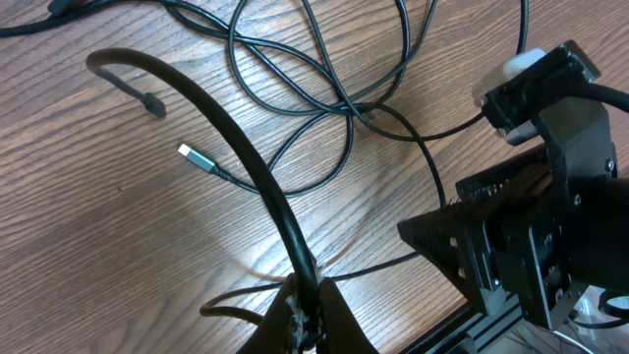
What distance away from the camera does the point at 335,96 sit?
0.898 ft

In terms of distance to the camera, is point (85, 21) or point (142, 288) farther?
point (142, 288)

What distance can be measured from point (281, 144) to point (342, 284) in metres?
0.152

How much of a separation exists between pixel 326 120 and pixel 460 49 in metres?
0.152

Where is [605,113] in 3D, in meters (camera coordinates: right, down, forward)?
(0.148, -0.033, 0.161)

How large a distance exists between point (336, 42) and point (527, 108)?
0.529ft

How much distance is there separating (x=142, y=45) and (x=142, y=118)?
50mm

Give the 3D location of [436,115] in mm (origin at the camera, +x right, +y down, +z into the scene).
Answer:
(118, -61, 311)

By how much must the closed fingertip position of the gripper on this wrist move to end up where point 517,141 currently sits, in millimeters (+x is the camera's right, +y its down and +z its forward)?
(104, -52, 67)

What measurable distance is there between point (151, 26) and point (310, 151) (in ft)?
0.487

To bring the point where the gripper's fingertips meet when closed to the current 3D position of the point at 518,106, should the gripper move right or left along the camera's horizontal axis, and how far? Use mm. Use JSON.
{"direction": "right", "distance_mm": 99}

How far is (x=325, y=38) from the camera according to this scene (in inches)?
10.28

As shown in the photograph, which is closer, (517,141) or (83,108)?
(517,141)

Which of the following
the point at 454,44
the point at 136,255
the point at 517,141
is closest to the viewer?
the point at 517,141

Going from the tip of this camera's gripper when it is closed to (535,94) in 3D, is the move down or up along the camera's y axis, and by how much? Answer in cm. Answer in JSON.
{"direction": "up", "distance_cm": 7.3}

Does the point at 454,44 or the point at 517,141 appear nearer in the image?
the point at 517,141

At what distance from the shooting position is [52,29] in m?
0.204

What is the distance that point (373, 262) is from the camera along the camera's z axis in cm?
32.2

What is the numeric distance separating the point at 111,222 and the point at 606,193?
11.99 inches

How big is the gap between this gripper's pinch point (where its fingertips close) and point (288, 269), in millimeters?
206

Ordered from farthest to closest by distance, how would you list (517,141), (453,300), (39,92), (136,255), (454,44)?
(453,300), (454,44), (136,255), (39,92), (517,141)

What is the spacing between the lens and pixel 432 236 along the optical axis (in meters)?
0.207

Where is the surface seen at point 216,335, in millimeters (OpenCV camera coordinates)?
(-88, 141, 283)

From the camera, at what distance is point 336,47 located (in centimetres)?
26.5

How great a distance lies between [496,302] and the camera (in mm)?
177

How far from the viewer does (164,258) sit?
25.5 cm

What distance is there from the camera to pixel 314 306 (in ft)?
0.271
